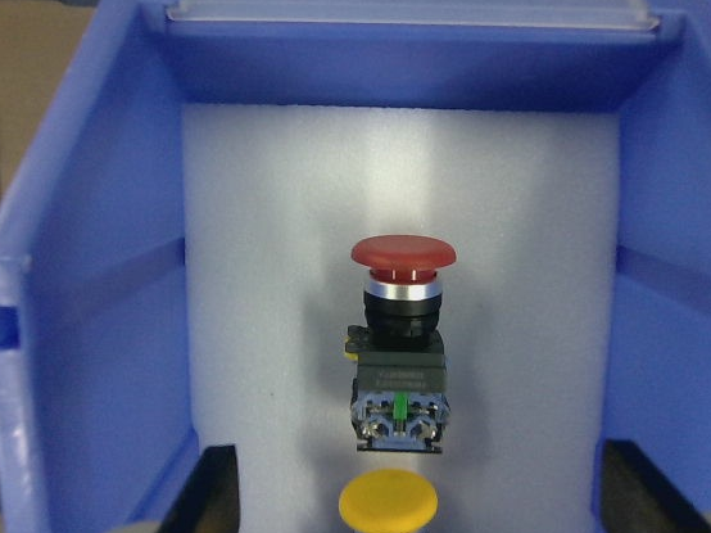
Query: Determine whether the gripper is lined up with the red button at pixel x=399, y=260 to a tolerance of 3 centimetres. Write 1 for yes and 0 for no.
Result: 0
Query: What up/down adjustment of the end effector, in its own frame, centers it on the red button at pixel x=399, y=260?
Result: Up 5 centimetres
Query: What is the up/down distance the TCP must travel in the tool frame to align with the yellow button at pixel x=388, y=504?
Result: Down 5 centimetres
